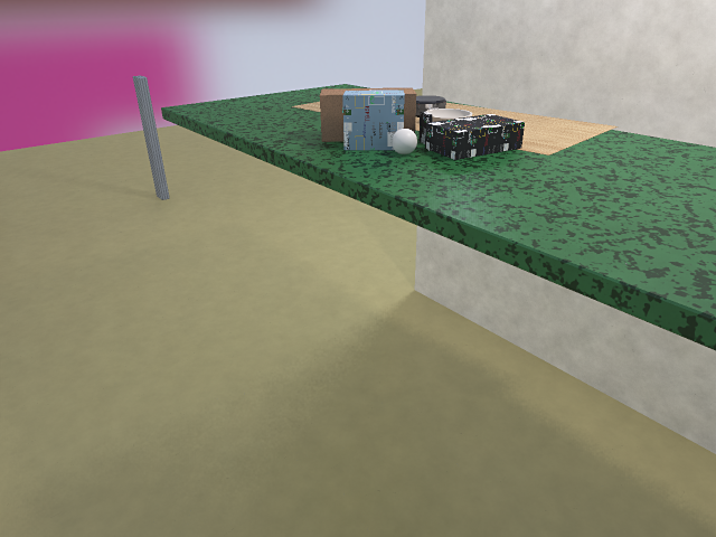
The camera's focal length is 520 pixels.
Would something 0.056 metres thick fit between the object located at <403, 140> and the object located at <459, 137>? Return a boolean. false
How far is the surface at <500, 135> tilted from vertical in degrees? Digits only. 0
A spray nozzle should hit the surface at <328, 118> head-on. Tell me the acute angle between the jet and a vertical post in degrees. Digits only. 90
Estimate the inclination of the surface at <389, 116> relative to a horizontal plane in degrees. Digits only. 90
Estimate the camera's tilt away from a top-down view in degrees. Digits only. 63
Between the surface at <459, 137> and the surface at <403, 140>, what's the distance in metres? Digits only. 0.091
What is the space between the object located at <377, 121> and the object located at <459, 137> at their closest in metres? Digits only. 0.039
